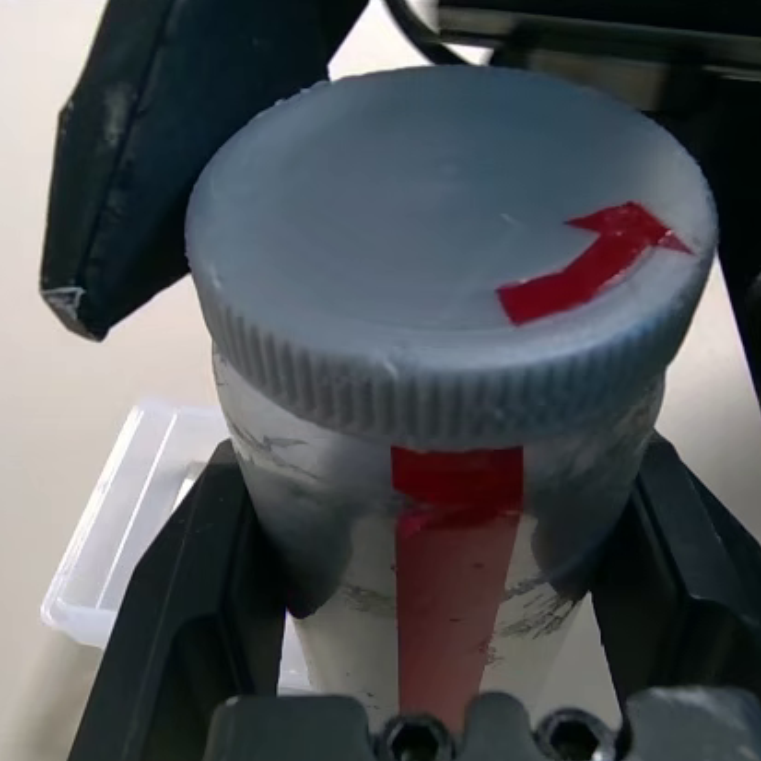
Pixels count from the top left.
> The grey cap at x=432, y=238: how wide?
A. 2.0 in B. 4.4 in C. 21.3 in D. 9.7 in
A. 2.0 in
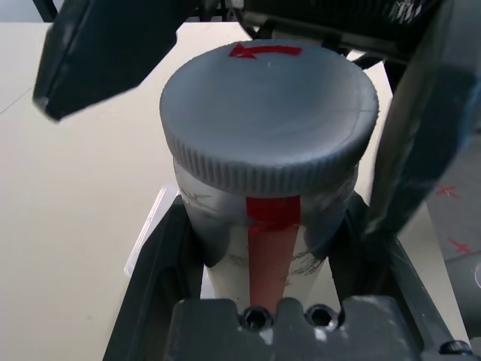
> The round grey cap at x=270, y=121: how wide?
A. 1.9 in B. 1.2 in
A. 1.9 in
